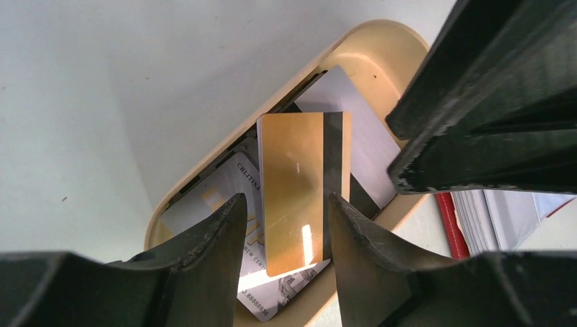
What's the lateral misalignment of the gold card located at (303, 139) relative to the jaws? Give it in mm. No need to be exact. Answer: I need to move sideways to line up with the gold card, and the move is 9 mm right.
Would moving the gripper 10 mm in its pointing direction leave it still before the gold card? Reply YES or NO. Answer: YES
